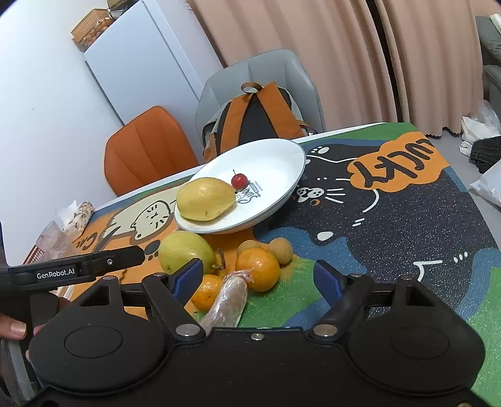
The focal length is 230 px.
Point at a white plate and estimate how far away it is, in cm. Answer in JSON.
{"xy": [279, 163], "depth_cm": 36.1}
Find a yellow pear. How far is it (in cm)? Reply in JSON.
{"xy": [205, 199], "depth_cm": 30.6}
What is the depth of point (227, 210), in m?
0.340
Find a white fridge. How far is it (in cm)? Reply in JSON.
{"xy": [144, 63], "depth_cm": 88.3}
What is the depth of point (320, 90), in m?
1.299
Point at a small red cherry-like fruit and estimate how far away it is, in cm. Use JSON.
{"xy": [240, 181], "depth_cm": 35.7}
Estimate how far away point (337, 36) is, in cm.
104.0
